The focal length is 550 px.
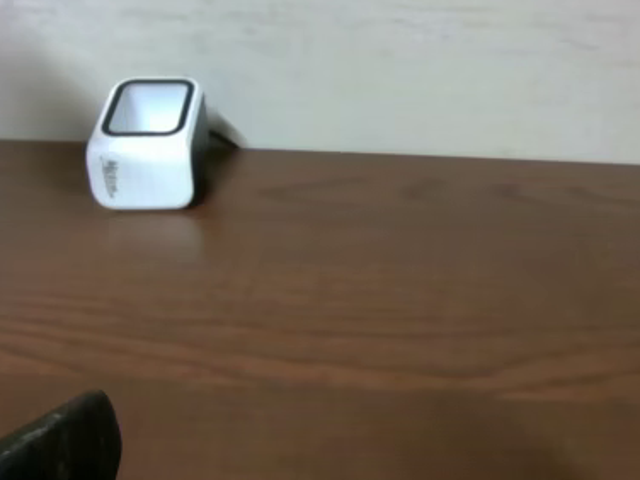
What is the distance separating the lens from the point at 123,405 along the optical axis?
1.044 feet

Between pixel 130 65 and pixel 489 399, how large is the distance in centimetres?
49.0

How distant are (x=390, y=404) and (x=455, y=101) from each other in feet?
1.154

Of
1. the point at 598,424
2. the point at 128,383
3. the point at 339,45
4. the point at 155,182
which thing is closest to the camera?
the point at 598,424

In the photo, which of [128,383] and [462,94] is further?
[462,94]

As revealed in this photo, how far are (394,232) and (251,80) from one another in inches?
9.34

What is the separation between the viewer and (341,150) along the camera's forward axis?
23.65 inches

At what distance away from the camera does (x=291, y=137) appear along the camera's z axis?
0.604 m

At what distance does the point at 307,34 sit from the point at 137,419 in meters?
0.387

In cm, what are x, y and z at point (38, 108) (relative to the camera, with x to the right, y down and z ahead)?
(-30.2, -14.3, 63.8)

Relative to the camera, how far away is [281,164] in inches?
22.94

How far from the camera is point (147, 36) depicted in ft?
1.881

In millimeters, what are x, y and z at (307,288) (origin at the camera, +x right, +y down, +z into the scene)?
(-8, 35, 400)

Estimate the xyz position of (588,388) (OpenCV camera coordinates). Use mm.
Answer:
(155, 86, 302)

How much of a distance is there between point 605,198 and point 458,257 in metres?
0.185

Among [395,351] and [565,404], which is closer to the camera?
[565,404]

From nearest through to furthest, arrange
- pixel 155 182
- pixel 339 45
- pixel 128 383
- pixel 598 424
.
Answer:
pixel 598 424 → pixel 128 383 → pixel 155 182 → pixel 339 45

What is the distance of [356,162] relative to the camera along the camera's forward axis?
577 millimetres

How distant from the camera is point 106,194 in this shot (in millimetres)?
497

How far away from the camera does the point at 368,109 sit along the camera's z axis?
1.875 ft

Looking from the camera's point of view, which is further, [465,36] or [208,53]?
[208,53]

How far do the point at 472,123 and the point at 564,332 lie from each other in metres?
0.283

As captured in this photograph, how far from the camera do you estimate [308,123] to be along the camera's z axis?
1.941 ft
